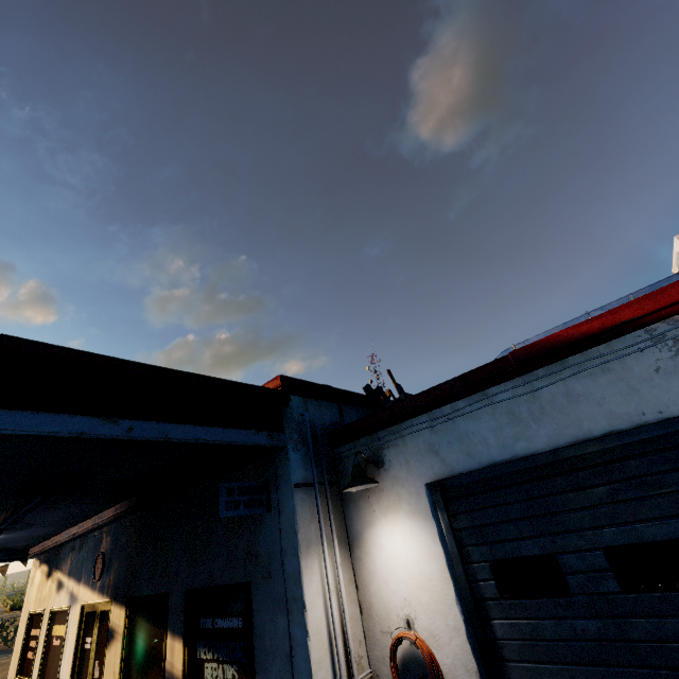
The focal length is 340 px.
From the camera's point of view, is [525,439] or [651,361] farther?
[525,439]

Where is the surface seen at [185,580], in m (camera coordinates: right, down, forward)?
(-2.48, 3.87, 5.45)

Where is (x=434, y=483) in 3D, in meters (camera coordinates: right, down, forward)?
(1.18, 1.78, 4.21)

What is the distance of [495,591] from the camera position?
355cm

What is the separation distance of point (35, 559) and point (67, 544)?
136 inches

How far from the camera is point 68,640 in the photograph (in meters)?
7.92

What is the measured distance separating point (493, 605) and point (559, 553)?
2.96 feet

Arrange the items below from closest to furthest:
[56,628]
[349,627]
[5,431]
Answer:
[5,431], [349,627], [56,628]

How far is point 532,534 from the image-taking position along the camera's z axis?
347cm

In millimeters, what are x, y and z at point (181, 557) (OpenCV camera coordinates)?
(-2636, 3647, 5680)

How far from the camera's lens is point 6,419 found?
8.84 ft

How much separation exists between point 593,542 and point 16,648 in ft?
52.7

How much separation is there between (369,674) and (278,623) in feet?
4.05

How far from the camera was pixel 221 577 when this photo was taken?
16.0 feet

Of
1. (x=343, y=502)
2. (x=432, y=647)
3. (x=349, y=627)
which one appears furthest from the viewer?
(x=343, y=502)

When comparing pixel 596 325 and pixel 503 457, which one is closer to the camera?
pixel 596 325

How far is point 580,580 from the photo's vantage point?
314 centimetres

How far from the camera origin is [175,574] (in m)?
5.68

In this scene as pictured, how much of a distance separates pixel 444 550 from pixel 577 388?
2277 mm

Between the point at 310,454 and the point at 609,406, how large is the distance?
3.48m

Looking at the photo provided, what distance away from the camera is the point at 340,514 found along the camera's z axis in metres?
4.80

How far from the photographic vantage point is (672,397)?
2.93 m

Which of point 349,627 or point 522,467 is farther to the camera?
point 349,627
